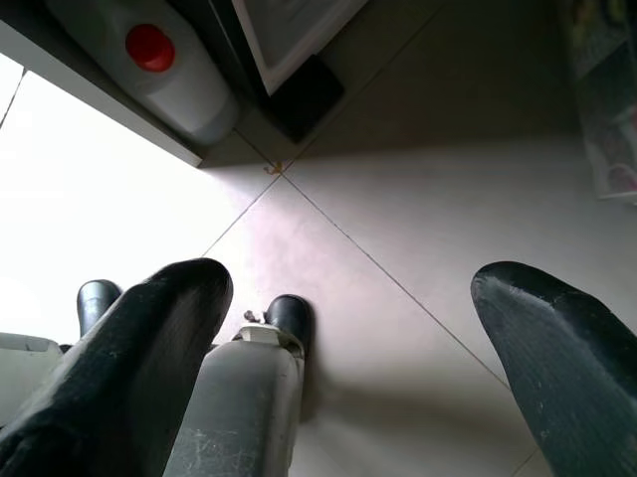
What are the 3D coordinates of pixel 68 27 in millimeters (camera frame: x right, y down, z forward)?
(-257, -214, 410)

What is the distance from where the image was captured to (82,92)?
338mm

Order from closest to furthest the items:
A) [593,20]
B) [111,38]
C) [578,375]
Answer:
[578,375] < [111,38] < [593,20]

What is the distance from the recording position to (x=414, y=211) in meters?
0.627

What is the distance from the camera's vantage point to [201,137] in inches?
22.76

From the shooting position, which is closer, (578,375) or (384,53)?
(578,375)

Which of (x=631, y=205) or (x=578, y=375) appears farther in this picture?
(x=631, y=205)

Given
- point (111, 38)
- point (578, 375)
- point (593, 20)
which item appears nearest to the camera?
point (578, 375)

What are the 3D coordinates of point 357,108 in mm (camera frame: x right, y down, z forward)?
(63, -200, 632)

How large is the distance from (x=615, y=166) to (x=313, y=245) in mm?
483

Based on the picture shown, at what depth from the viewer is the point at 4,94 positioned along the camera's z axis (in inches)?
25.97

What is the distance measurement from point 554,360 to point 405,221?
0.565 metres

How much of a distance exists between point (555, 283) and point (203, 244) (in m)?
0.604

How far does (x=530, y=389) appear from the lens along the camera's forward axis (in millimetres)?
80

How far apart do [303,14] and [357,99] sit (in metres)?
0.156

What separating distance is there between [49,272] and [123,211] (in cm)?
15.8

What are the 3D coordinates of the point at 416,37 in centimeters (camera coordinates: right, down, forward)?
(15.7, -31.5, 63.4)

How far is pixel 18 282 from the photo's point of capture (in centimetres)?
64.6

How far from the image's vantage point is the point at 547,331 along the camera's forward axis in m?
0.073

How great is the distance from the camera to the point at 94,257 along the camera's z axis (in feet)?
2.108

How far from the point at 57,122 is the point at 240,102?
12.31 inches

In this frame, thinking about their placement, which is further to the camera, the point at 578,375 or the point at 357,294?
the point at 357,294

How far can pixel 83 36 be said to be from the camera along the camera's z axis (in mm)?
408
